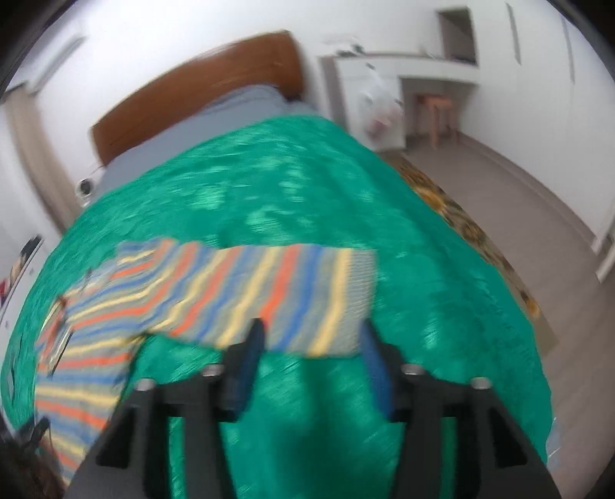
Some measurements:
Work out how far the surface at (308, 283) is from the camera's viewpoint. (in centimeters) The surface at (308, 283) sits about 21.8 centimeters away.
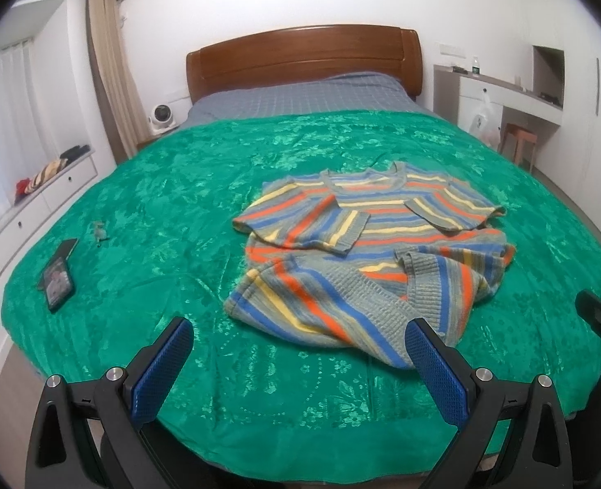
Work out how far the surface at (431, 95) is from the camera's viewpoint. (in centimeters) The surface at (431, 95) sits about 158.4 centimeters away.
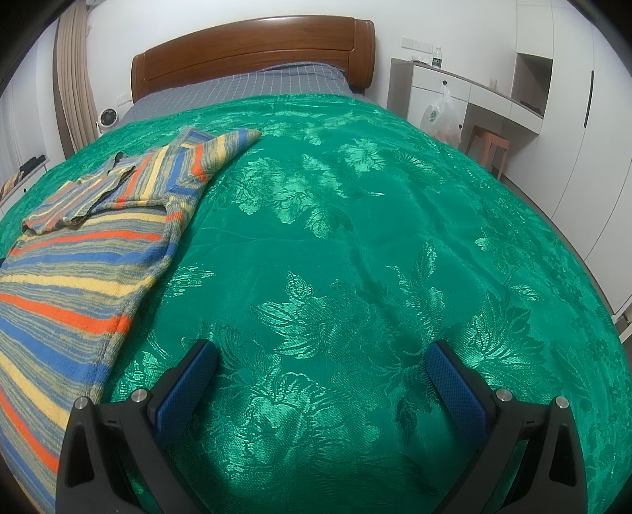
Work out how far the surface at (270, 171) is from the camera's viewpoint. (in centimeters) The surface at (270, 171) sits about 22.8 centimeters away.
